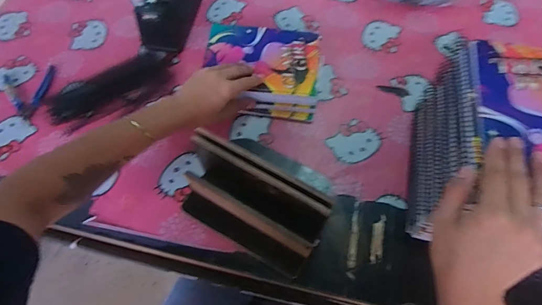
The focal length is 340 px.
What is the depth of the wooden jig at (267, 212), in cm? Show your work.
Endpoints: (186, 172), (316, 246)
Actual size ≈ 19.8 cm
Size in the image = sqrt((316 - 186)^2 + (246 - 172)^2) = 150 px
Depth = focal length * actual size / size in the image = 340 * 19.8 / 150 = 44.9 cm
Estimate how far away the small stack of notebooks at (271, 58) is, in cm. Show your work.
Endpoints: (203, 64), (319, 64)
Actual size ≈ 20.6 cm
Size in the image = 319 - 203 = 116 px
Depth = focal length * actual size / size in the image = 340 * 20.6 / 116 = 60.4 cm
